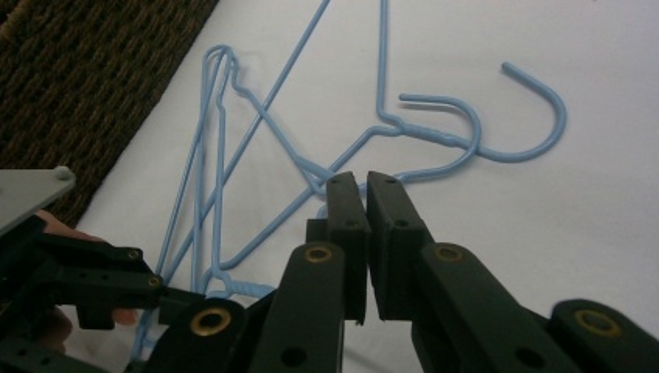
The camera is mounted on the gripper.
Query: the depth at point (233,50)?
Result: 0.321 m
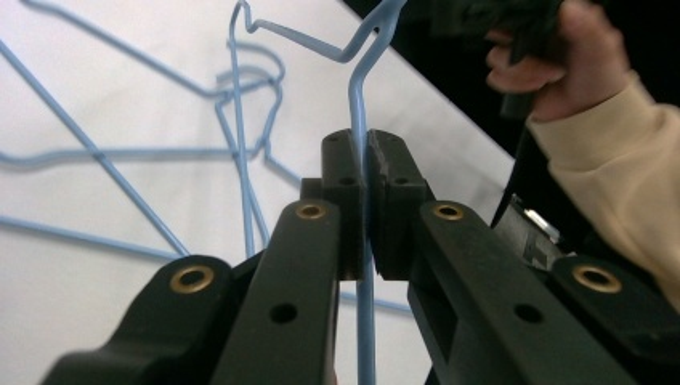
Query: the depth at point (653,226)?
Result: 0.303 m
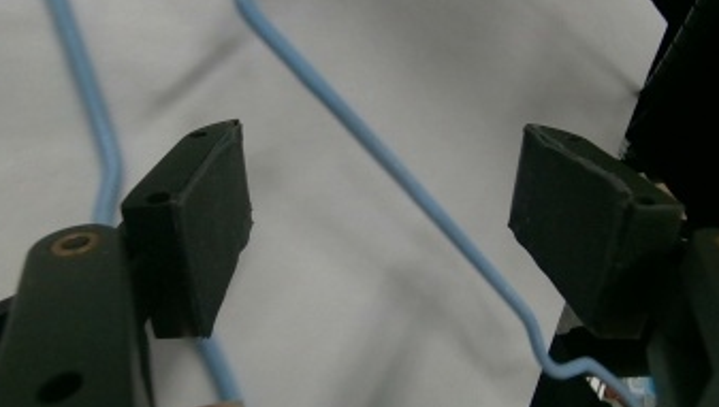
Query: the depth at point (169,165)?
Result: 0.084 m
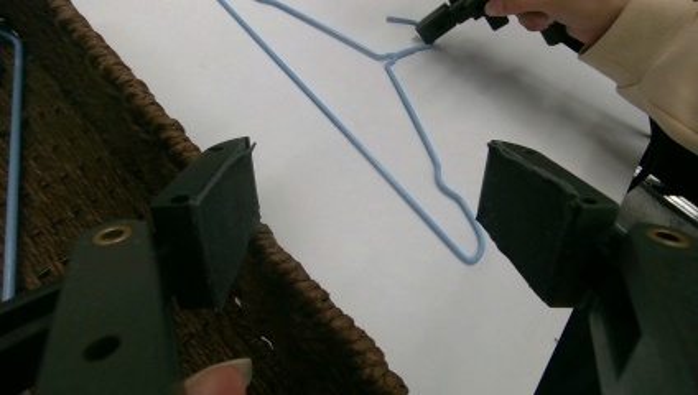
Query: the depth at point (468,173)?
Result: 0.321 m
